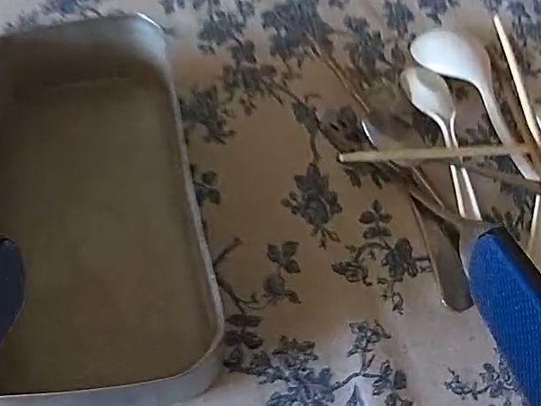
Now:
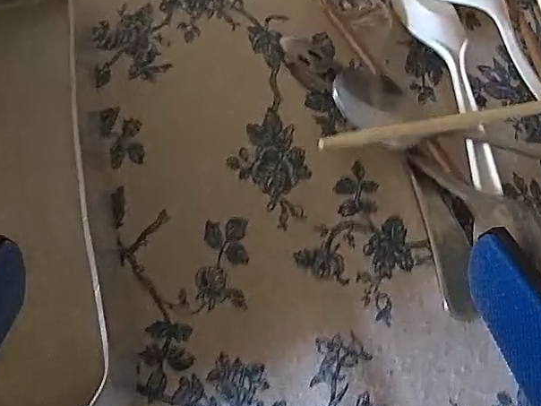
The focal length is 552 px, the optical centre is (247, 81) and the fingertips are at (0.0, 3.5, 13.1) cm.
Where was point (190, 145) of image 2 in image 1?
[253, 190]
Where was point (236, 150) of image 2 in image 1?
[287, 193]
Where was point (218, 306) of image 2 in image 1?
[279, 302]
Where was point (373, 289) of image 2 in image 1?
[390, 289]
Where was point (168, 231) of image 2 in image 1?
[241, 251]
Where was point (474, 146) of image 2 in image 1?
[460, 188]
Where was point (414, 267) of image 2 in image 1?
[418, 274]
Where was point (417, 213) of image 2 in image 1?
[420, 236]
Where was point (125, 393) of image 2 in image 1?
[213, 367]
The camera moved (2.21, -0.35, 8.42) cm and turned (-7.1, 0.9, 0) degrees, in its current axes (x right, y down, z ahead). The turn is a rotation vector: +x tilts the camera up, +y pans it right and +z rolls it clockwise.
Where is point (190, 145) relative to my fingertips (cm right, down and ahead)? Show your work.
Match in image 1: (253, 190)
Lens distortion: small
Corrected for the turn = (253, 190) rotated by (7.1, -0.9, 0) degrees = (244, 120)
Parallax in x = 244 − 190 = 54 px
Pixels from centre = 244 − 247 = -3 px
Depth = (focal length × move right − pixels from centre × move ahead) / parallax = (552 × 2.21 − (-3) × 8.42) / 54 = (1219.92 − (-25.26)) / 54 = 1245.18 / 54 = 23.1 cm
Right of the camera = (x − centre x) × depth / focal length = (190 − 247) × 23.1 / 552 = -2.4 cm
Down from the camera = (y − centre y) × depth / focal length = (145 − 81) × 23.1 / 552 = 2.7 cm
From the fingertips = (right, down, depth) − fingertips = (-2.4, 2.7, 23.1) − (0.0, 3.5, 13.1) = (-2.4, -0.8, 10.0) cm
Between the fingers? no
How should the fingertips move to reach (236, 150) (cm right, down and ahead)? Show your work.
Match in image 1: (287, 193)
Lens distortion: small
Corrected for the turn = (287, 193) rotated by (7.1, -0.9, 0) degrees = (278, 123)
Parallax in x = 278 − 236 = 42 px
Pixels from centre = 278 − 247 = 31 px
Depth = (focal length × move right − pixels from centre × move ahead) / parallax = (552 × 2.21 − 31 × 8.42) / 42 = (1219.92 − 261.02) / 42 = 958.9 / 42 = 22.8 cm
Right of the camera = (x − centre x) × depth / focal length = (236 − 247) × 22.8 / 552 = -0.5 cm
Down from the camera = (y − centre y) × depth / focal length = (150 − 81) × 22.8 / 552 = 2.9 cm
From the fingertips = (right, down, depth) − fingertips = (-0.5, 2.9, 22.8) − (0.0, 3.5, 13.1) = (-0.5, -0.6, 9.7) cm
Between the fingers? no
